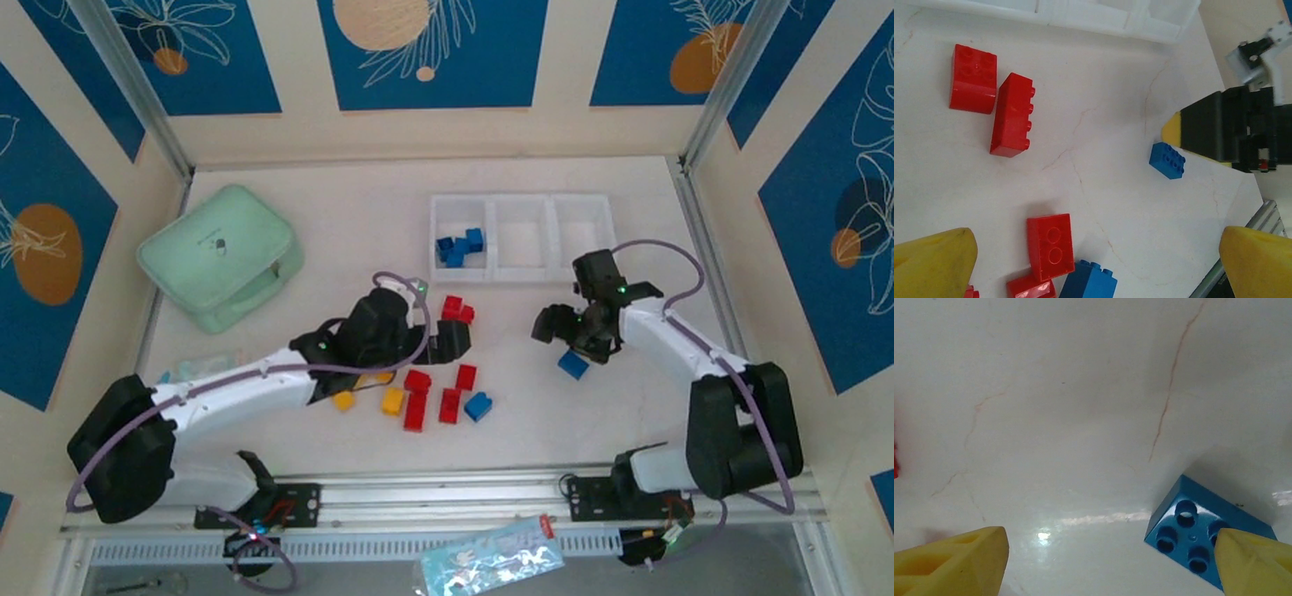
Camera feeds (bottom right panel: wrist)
In the direction the gripper is pointing, how far off is the lone blue brick located at (x=1207, y=537) in centimetres?
=> 1.2
Looking at this frame, should the TCP go left to align with the lone blue brick located at (x=1207, y=537)? (yes/no)
=> no
